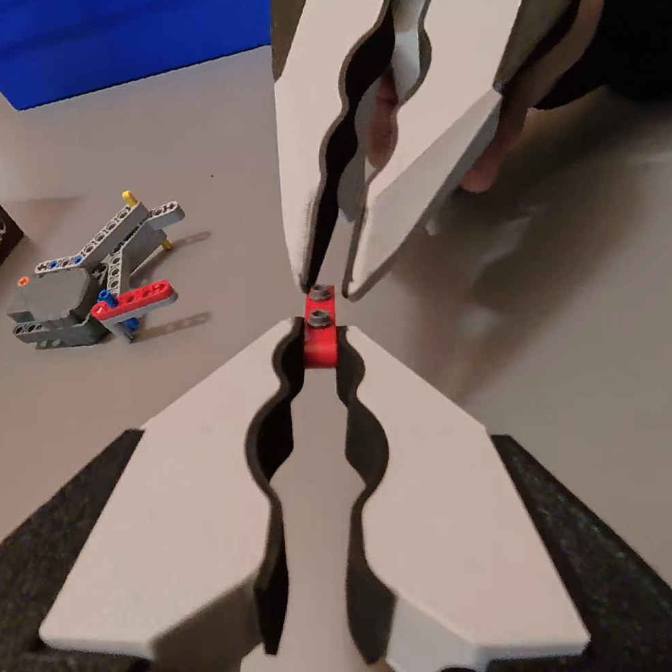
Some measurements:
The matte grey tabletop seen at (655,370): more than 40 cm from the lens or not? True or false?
False.
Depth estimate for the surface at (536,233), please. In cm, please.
About 24.6 cm.
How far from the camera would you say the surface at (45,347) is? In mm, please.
Around 282 mm.
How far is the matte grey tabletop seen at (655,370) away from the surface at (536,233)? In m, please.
Estimated: 0.082 m.
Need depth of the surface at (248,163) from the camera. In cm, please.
The surface at (248,163) sits about 34.8 cm away.
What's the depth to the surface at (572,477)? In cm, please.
Approximately 17.2 cm.
